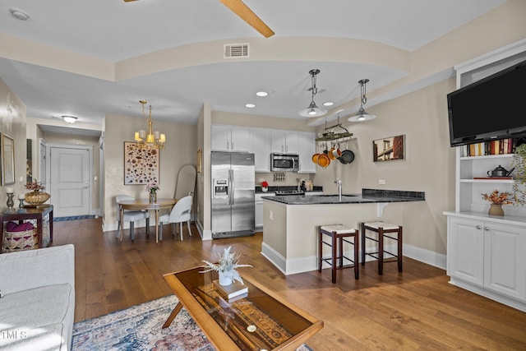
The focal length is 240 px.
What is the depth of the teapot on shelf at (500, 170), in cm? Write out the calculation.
Endpoints: (487, 171), (513, 170)
True size ≈ 27.3 cm
Size in the image = √((513 - 487)² + (171 - 170)²) = 26 px
Depth = focal length × true size / size in the image = 240 × 27.3 / 26 = 252.0 cm
